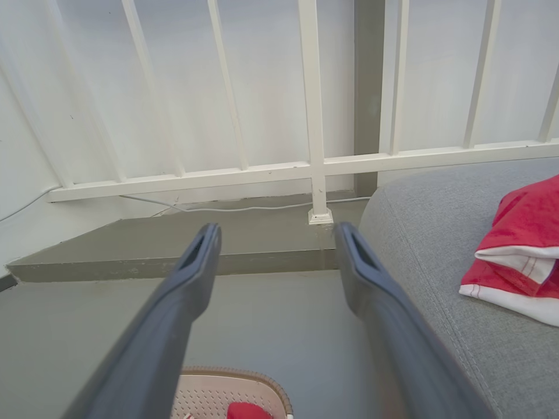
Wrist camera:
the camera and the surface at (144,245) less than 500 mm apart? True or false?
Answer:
false
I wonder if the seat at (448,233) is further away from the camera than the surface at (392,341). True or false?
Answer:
true
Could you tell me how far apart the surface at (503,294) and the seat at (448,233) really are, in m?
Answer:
About 0.105 m apart.
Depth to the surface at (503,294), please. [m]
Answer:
The depth is 0.246 m.
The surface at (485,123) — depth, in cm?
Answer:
Roughly 91.7 cm from the viewpoint.
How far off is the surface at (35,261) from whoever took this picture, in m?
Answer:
The depth is 0.863 m.
